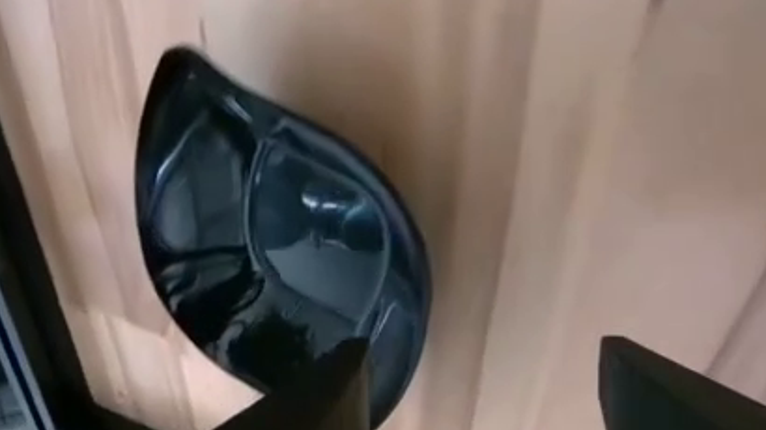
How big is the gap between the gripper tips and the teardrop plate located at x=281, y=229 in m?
0.070 m
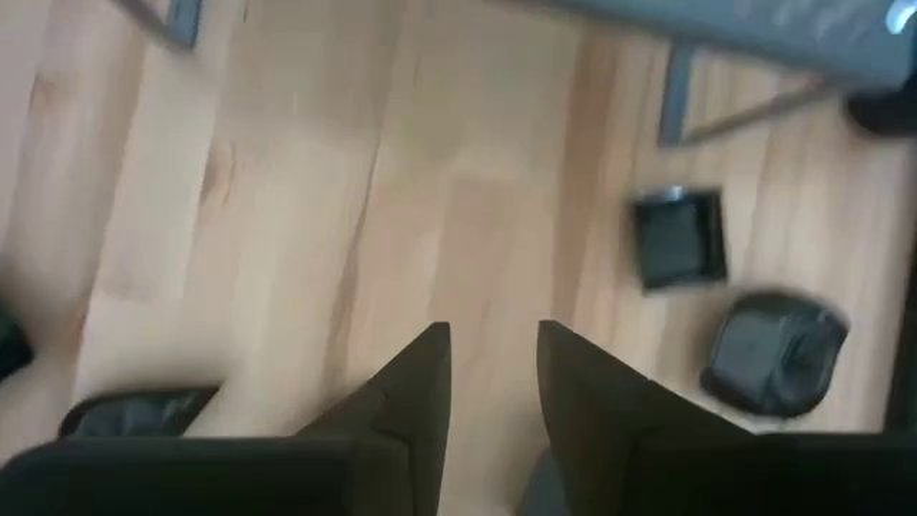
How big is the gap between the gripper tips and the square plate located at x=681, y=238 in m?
0.236 m
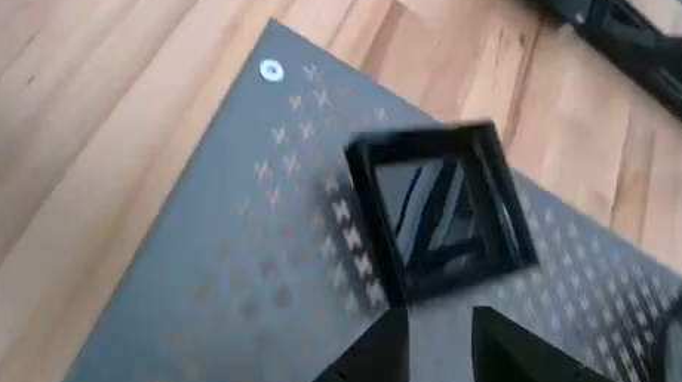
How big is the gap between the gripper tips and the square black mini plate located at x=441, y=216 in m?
0.078 m
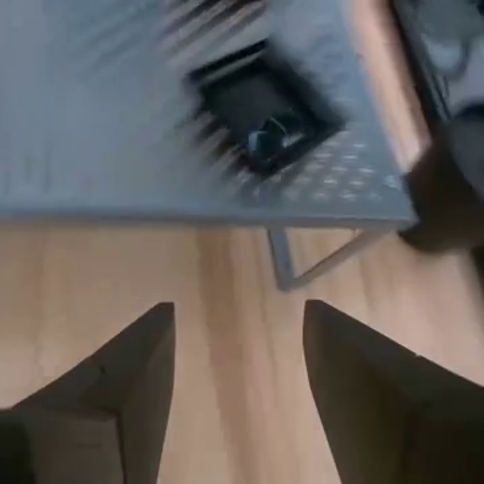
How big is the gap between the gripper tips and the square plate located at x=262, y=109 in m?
0.133 m
